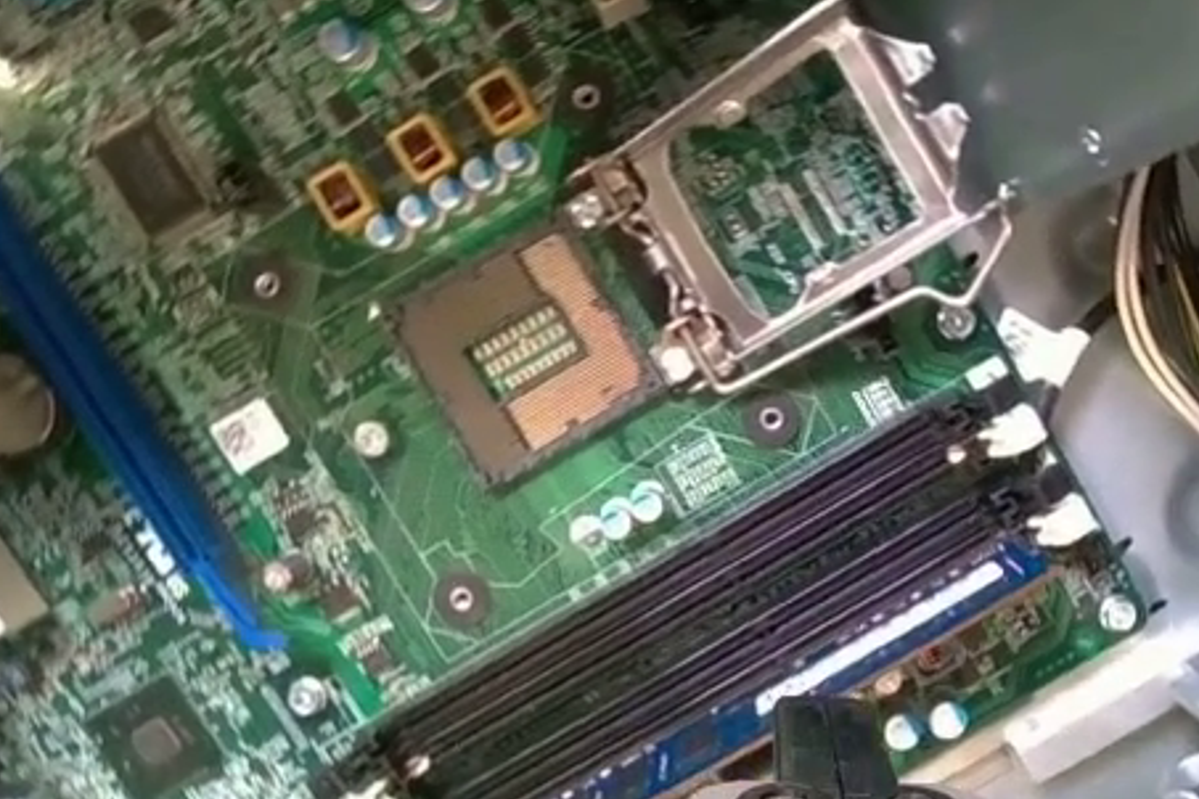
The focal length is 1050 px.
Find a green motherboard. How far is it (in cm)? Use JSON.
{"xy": [427, 421], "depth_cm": 21.5}
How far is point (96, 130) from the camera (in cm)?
20.7
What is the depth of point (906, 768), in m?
0.225
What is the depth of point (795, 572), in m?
0.216
